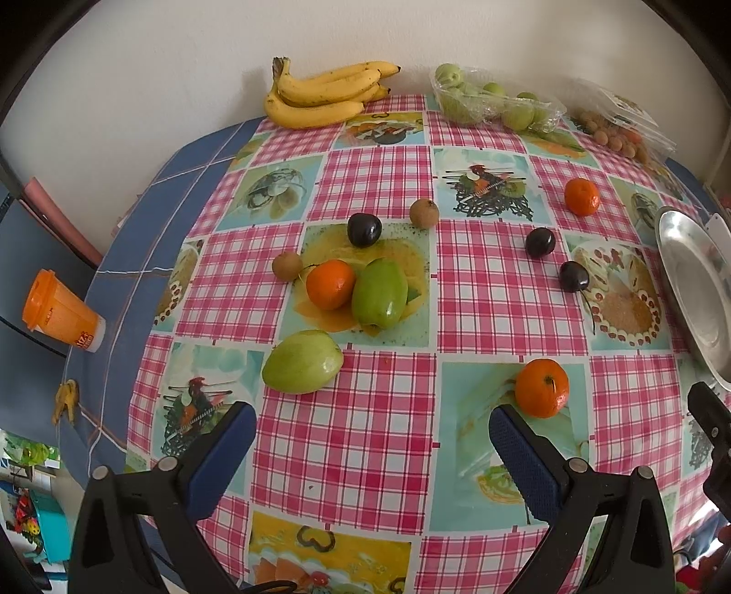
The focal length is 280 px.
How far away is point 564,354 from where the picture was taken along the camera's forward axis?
16.9 cm

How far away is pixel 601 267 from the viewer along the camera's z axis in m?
0.190

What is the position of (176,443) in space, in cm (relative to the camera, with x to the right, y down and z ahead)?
(-16.8, 10.6, 18.3)

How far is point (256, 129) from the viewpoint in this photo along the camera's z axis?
38.9cm

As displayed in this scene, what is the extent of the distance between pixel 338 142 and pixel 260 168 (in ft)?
0.360

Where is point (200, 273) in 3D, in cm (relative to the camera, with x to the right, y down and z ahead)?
(-18.0, -5.1, 25.7)

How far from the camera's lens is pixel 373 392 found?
182mm

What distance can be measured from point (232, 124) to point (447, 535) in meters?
0.715

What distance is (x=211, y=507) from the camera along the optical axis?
6.1 centimetres

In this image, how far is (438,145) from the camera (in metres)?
0.278

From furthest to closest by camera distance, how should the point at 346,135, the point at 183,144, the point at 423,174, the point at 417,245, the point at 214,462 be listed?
the point at 183,144
the point at 346,135
the point at 423,174
the point at 417,245
the point at 214,462

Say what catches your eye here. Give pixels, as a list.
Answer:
- orange cup (59,315)

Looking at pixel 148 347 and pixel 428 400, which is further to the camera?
pixel 148 347

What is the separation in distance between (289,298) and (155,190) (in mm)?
468

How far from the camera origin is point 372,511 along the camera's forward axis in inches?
5.84

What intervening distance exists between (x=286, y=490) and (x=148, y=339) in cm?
22.0

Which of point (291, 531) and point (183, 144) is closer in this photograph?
point (291, 531)

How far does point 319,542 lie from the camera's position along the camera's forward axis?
0.142 metres
